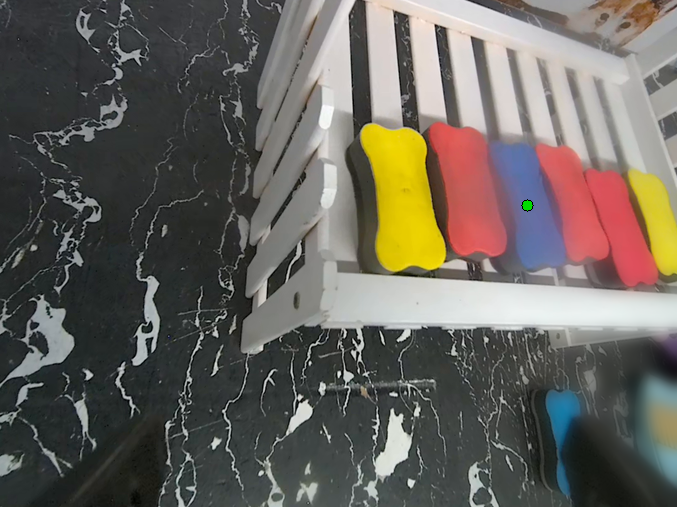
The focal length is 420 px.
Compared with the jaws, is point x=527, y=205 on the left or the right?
right
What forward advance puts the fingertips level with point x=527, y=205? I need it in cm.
14.2
